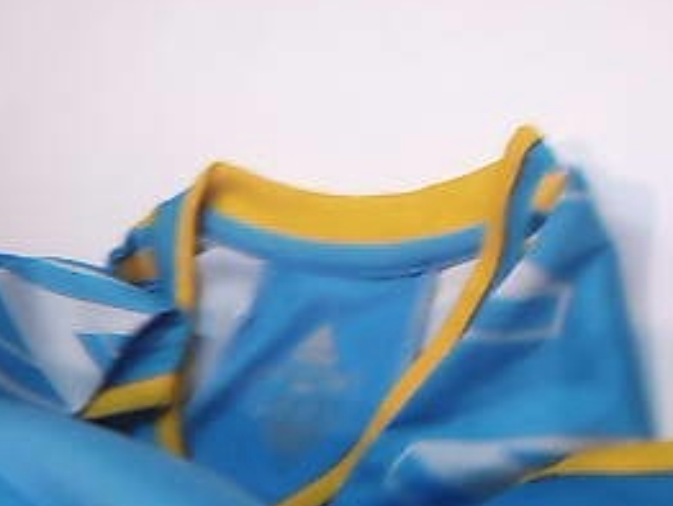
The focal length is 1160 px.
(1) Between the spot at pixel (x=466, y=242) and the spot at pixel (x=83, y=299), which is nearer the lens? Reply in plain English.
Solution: Closer: the spot at pixel (x=466, y=242)
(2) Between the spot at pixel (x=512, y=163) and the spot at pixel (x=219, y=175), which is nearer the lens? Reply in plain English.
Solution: Closer: the spot at pixel (x=512, y=163)
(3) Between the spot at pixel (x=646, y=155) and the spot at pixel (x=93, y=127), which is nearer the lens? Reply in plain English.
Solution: Closer: the spot at pixel (x=646, y=155)
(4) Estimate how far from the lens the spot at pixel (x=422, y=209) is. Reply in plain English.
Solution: Around 0.339 m.
